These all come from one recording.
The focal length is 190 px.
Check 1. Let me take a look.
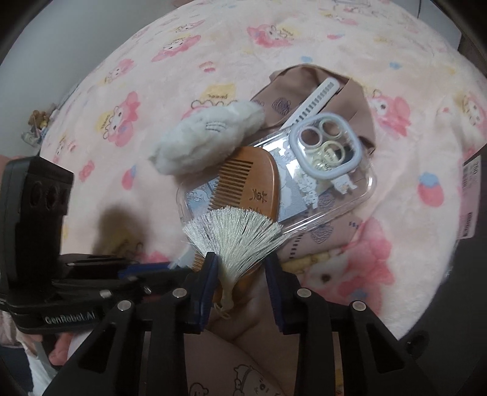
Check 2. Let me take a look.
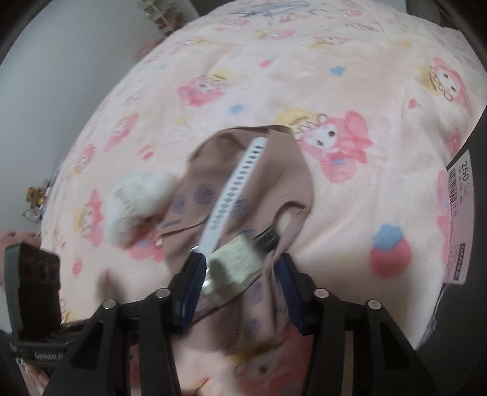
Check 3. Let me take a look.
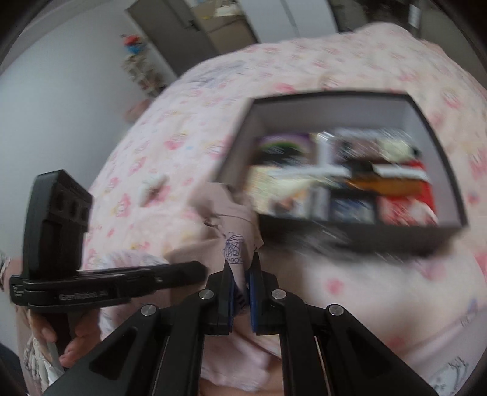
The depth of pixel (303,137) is 0.289 m.
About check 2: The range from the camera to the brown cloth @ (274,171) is 0.137 m.
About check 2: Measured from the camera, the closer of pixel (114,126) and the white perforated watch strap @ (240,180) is the white perforated watch strap @ (240,180).
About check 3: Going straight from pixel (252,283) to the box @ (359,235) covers 0.122 m.
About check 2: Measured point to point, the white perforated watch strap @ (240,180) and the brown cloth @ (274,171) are 0.028 m apart.
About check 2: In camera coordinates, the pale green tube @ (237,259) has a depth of 0.129 m.
